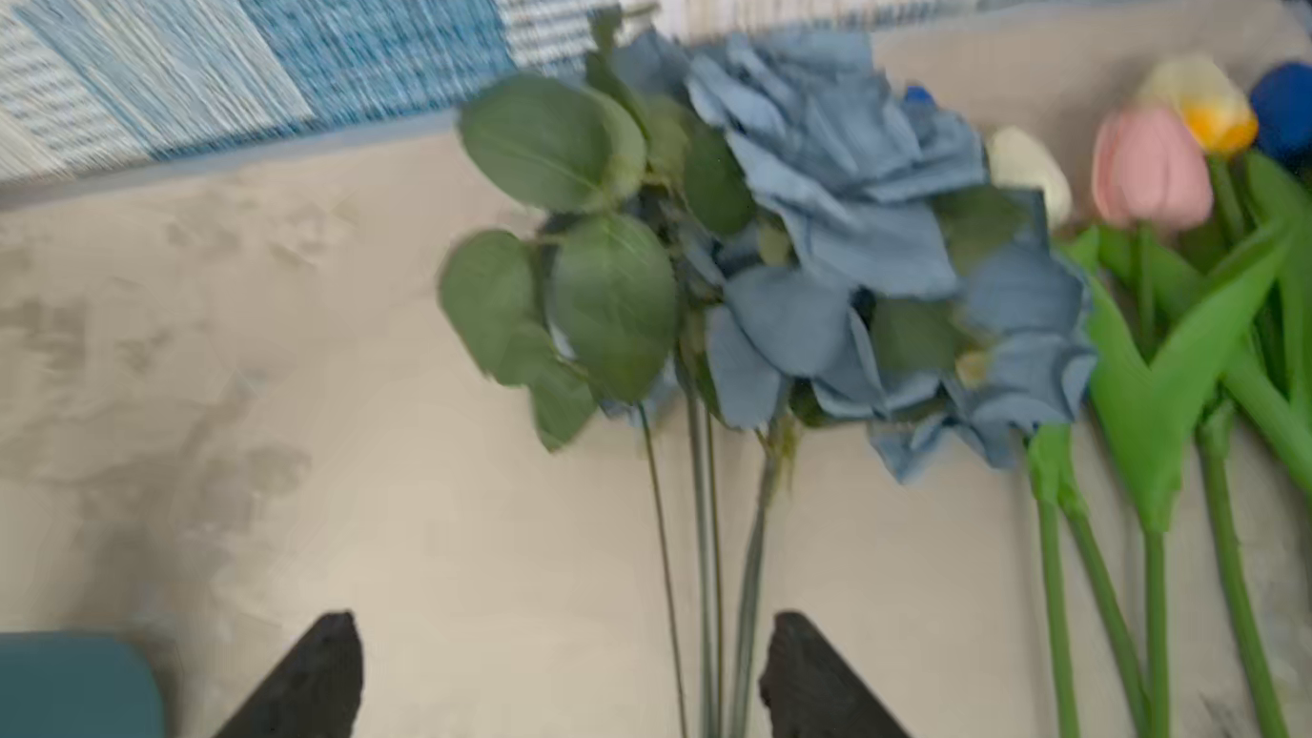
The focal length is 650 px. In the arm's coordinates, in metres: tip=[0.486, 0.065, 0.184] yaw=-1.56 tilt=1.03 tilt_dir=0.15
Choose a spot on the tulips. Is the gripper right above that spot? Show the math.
Tulips: at (1154, 172)
Going straight down, the gripper lands at: (661, 690)
Gap right in the picture ≈ 0.198 m
Gap up in the picture ≈ 0.149 m
Picture right, in the arm's axes = (cos(yaw), sin(yaw)) = (cos(-1.56), sin(-1.56)) = (0.011, -1.000)
Picture up, in the arm's axes = (-sin(yaw), cos(yaw)) = (1.000, 0.011)
Move = gap right × picture right + gap up × picture up = 0.198 × (0.011, -1.000) + 0.149 × (1.000, 0.011) = (0.151, -0.196) m
Goal = tip + move = (0.486, 0.065) + (0.151, -0.196) = (0.637, -0.131) m
Distance to move = √(0.151² + (-0.196)²) = 0.247 m
Lined up (within 0.02 m)? 0.247 ≥ 0.02, so no
